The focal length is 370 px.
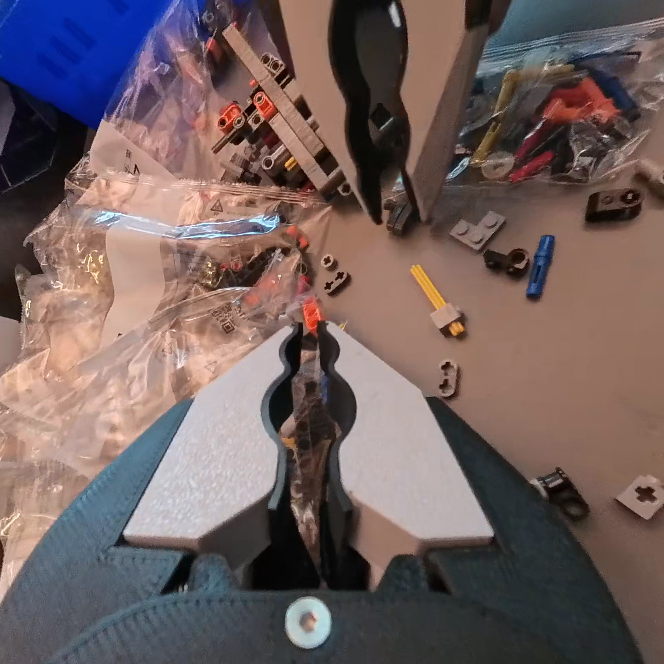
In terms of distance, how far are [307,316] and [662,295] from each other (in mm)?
126

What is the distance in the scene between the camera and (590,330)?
13.6 centimetres

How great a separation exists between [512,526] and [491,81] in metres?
0.19

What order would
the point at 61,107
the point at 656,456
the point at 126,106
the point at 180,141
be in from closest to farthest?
the point at 656,456 < the point at 180,141 < the point at 126,106 < the point at 61,107

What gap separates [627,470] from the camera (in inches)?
4.69

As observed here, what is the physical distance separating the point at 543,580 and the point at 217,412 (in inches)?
2.78

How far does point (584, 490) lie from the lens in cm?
12.2

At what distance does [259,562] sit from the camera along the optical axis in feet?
0.51

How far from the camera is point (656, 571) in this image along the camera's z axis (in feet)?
0.36

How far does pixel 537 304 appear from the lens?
0.484 ft

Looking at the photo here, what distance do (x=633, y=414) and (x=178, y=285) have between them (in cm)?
22.2

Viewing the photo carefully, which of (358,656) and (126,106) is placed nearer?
(358,656)

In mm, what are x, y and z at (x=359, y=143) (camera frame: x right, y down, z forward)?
(10, -77, 163)

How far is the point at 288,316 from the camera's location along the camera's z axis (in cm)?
19.3

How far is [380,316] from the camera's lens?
7.03 inches

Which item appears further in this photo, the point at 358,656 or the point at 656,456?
the point at 656,456

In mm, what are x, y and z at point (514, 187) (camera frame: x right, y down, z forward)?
(75, -59, 166)

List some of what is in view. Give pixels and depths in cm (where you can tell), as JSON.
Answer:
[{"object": "table", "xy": [587, 401], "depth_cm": 13.0}, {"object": "orange beam", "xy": [311, 311]}, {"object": "clear plastic bag", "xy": [156, 257]}, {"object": "grey block", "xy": [447, 318], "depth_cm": 15.4}, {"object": "grey corner plate", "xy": [478, 230], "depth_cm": 16.4}, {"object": "blue bin", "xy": [85, 18], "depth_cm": 31.2}]
